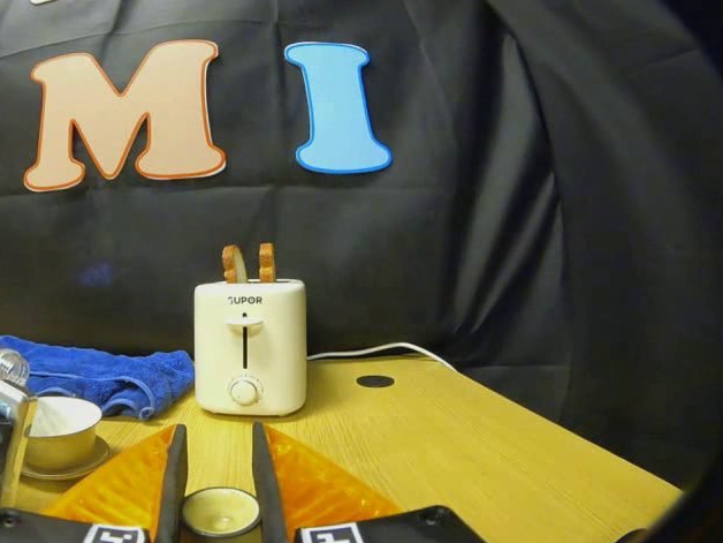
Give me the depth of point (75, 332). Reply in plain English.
Approximately 20.6 inches.
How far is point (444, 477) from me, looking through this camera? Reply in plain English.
10.2 inches or so.
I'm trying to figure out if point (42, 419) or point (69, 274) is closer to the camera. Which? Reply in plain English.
That would be point (42, 419).
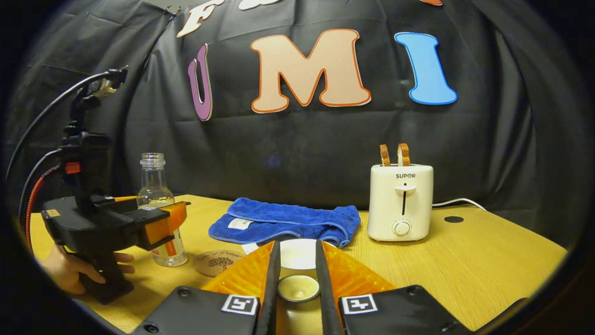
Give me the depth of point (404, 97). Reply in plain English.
Approximately 19.5 inches.
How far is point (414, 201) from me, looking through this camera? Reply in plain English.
12.4 inches or so.
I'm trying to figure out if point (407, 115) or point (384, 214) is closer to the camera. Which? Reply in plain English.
That would be point (384, 214).
